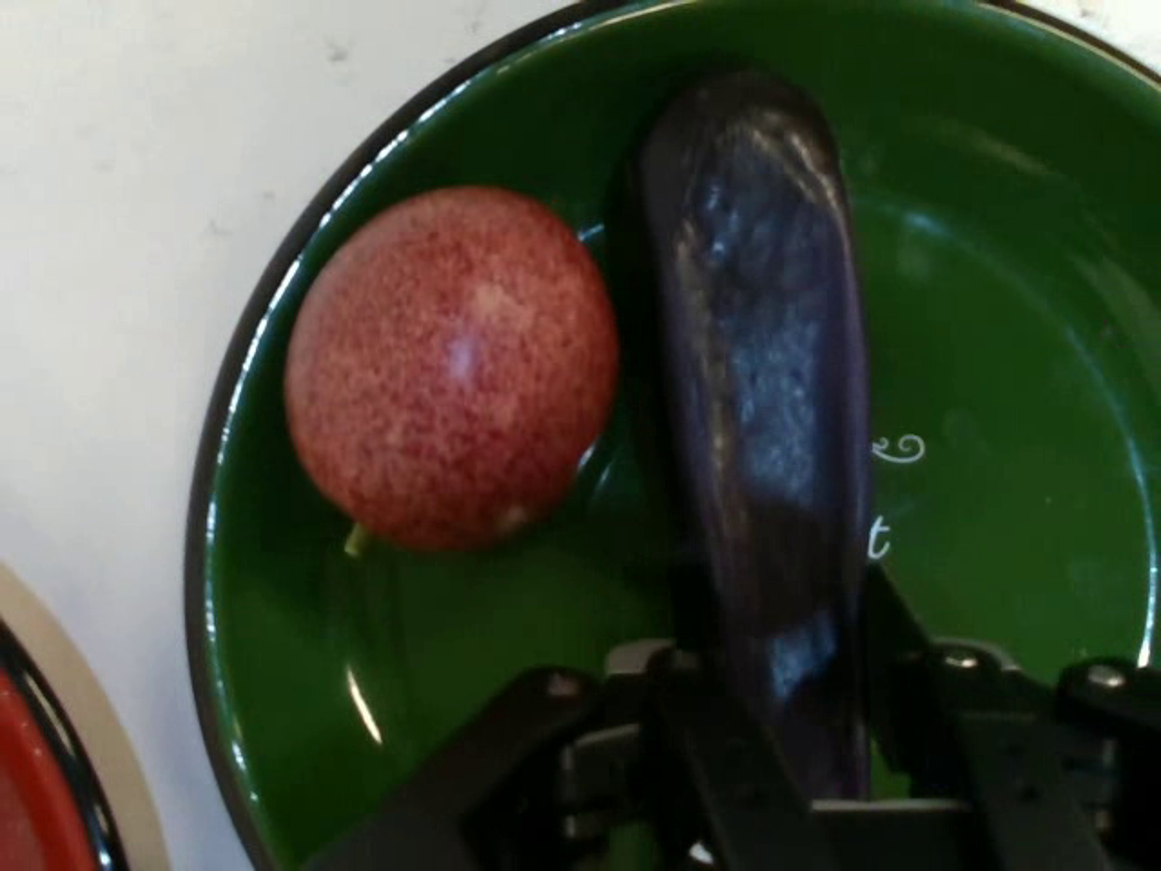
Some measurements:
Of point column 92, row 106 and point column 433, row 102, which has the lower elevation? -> point column 92, row 106
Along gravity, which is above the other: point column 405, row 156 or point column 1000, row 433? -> point column 405, row 156
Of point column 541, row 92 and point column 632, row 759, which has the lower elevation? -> point column 541, row 92
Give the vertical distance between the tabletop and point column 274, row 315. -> 3.3 centimeters
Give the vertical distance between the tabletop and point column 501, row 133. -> 2.4 centimeters
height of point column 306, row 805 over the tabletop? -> 2.1 centimeters
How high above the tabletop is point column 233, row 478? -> 2.8 centimeters
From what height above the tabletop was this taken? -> 23.1 centimeters
